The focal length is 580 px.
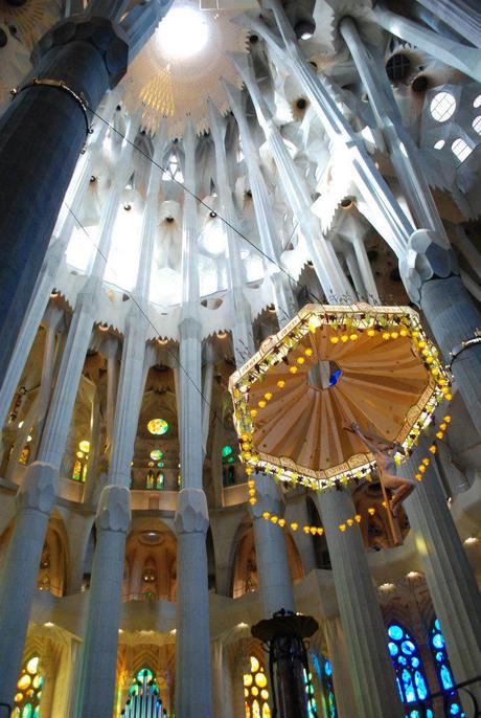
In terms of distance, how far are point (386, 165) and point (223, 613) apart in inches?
497

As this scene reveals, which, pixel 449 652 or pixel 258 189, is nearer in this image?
pixel 449 652

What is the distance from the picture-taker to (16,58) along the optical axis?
1412 cm

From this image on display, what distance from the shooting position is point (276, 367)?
32.2 feet

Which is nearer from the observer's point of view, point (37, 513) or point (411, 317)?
point (411, 317)

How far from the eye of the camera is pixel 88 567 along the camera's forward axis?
18328 millimetres

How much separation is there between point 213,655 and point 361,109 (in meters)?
15.2

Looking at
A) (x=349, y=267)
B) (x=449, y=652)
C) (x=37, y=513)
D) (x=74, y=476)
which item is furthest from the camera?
(x=74, y=476)

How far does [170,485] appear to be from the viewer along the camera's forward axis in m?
20.4

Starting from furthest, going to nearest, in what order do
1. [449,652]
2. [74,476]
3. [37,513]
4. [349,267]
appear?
1. [74,476]
2. [349,267]
3. [37,513]
4. [449,652]

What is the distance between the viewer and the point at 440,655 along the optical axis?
614 inches

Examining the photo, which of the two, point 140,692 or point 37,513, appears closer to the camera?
point 37,513

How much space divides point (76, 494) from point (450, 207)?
45.1ft

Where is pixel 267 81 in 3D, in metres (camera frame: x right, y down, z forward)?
(0.91, -9.43, 19.88)

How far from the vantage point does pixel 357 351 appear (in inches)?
379

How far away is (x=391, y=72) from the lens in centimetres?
1641

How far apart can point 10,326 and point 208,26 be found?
18197 millimetres

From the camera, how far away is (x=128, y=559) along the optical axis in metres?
19.5

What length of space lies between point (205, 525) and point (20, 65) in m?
11.9

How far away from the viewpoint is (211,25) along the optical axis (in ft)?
63.1

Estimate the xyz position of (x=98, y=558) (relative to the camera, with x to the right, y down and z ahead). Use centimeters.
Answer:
(-302, 424, 1245)

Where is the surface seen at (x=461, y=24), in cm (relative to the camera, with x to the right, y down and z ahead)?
(397, -600, 1050)

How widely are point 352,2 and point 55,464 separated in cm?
1356
